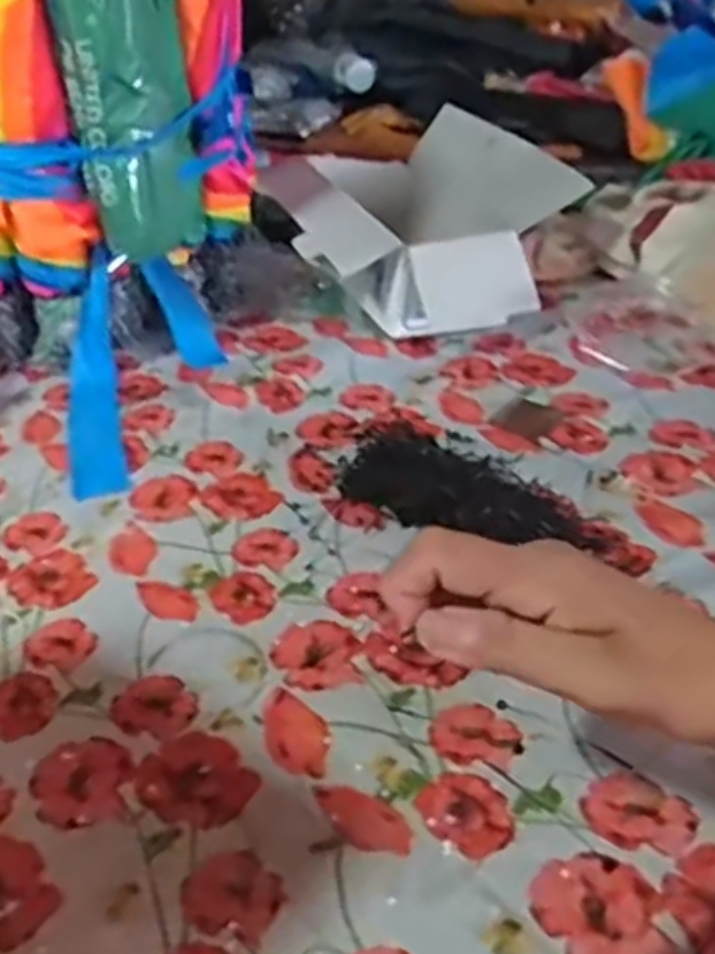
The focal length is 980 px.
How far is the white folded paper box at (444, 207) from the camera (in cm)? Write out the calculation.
Edges: (256, 188), (592, 188)
Real size ~ 29.8 cm
Apparent size = 592 - 256 = 336 px
Depth = focal length * real size / apparent size = 980 * 29.8 / 336 = 86.9 cm
